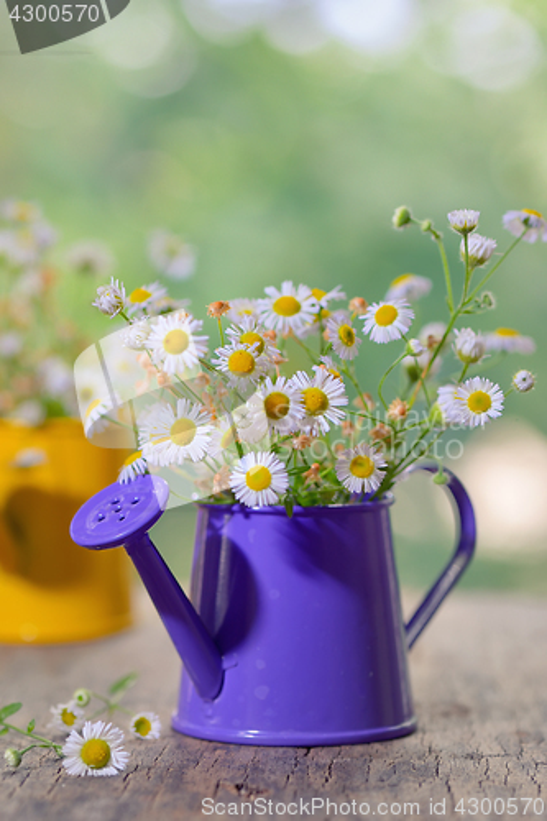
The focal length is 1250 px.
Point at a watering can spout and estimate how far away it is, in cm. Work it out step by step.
Pixel: (155, 573)
Opposite edges: (105, 488), (219, 692)
Span in pixels = sqrt((219 - 105)**2 + (692 - 488)**2) = 234 px
Actual span ~ 7.2 cm
Depth = focal length * actual span / span in pixels = 1250 * 7.2 / 234 = 38.5 cm
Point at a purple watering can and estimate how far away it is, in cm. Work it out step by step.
Pixel: (281, 613)
Opposite edges: (71, 531), (406, 662)
Span in pixels = sqrt((406 - 71)**2 + (662 - 531)**2) = 360 px
Actual span ~ 11.3 cm
Depth = focal length * actual span / span in pixels = 1250 * 11.3 / 360 = 39.2 cm
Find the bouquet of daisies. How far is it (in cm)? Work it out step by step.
Pixel: (319, 401)
Opposite edges: (86, 427), (529, 339)
Span in pixels = sqrt((529 - 86)**2 + (427 - 339)**2) = 452 px
Actual span ~ 13.7 cm
Depth = focal length * actual span / span in pixels = 1250 * 13.7 / 452 = 37.9 cm
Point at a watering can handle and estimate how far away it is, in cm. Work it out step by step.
Pixel: (455, 559)
Opposite edges: (409, 647), (462, 485)
Span in pixels = sqrt((462 - 409)**2 + (647 - 485)**2) = 170 px
Actual span ~ 5.9 cm
Depth = focal length * actual span / span in pixels = 1250 * 5.9 / 170 = 43.4 cm
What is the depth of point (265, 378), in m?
0.370
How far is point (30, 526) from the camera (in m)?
0.559
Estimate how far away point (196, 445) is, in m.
0.368
